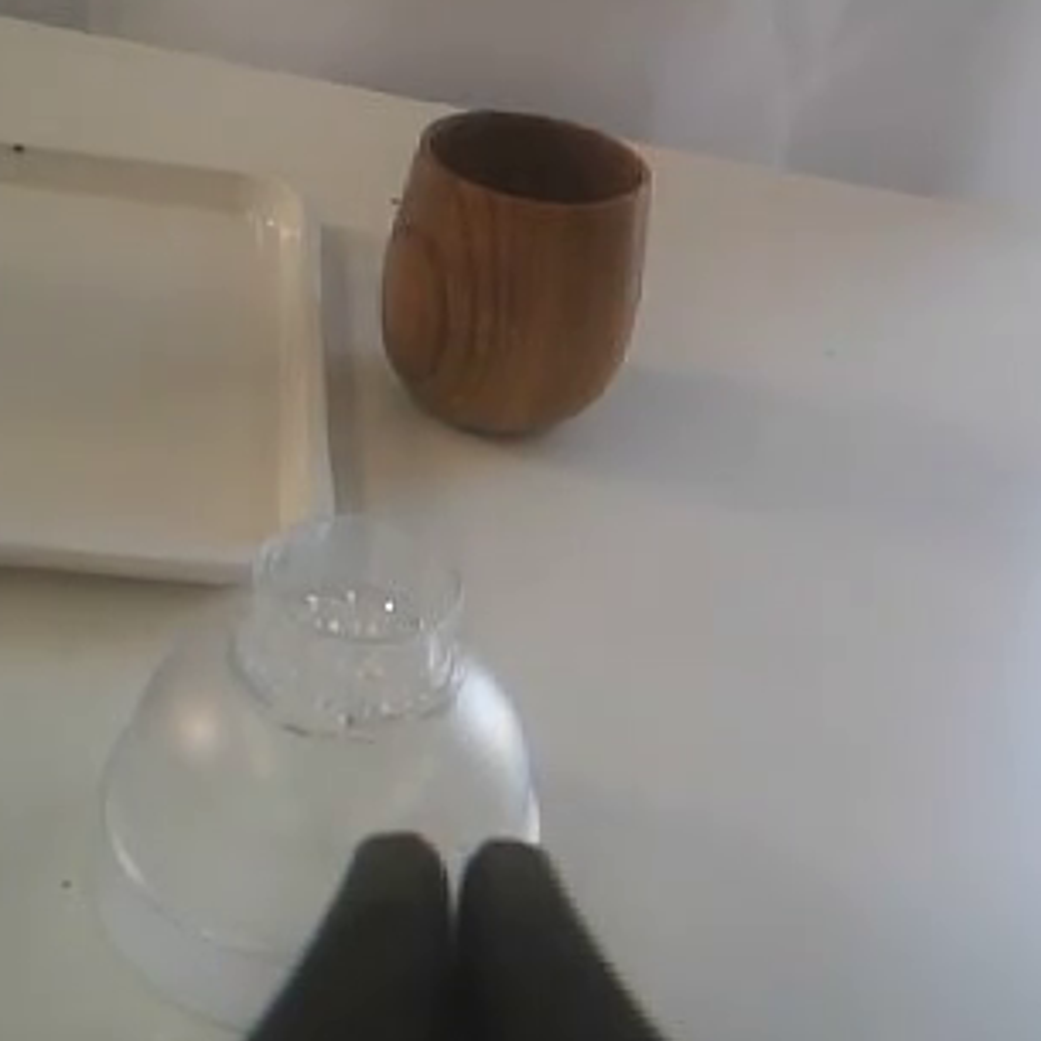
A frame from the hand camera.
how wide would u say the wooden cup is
about 7.4 cm

